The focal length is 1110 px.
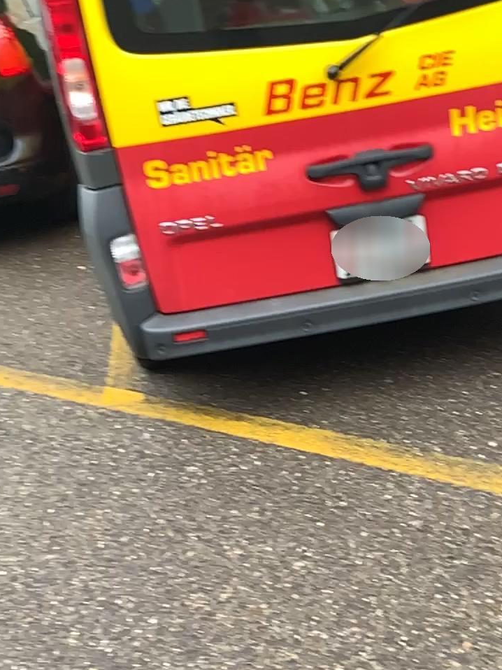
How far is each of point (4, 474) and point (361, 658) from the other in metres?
1.61

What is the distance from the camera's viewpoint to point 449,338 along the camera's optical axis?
4.09 m

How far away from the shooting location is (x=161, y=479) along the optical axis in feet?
11.2

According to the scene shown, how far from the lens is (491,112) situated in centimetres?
353

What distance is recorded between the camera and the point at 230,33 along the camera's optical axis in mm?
3438

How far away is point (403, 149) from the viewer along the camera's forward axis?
11.6 ft

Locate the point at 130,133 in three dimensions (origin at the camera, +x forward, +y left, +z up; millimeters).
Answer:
(3493, 360, 603)

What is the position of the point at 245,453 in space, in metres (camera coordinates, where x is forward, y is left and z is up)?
(3.48, 0.02, -0.37)

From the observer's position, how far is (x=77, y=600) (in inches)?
112

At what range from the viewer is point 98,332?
4.64 metres

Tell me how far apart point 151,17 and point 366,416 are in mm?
1369

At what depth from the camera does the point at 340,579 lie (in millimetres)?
2719

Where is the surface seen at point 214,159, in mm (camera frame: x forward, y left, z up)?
(3518, 109, 533)

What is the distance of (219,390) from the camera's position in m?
3.96
